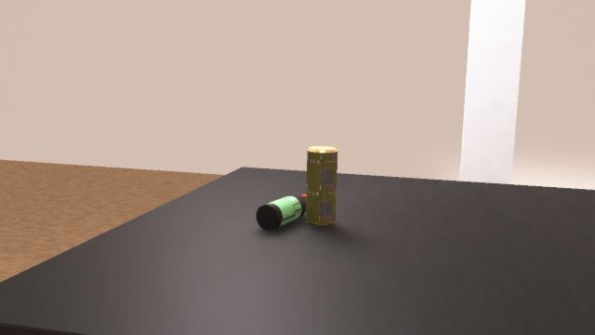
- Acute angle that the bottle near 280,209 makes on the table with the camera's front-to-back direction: 28°
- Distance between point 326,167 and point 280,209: 108 mm
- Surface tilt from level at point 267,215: 90°
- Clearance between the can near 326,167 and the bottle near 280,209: 6 mm
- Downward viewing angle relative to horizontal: 9°
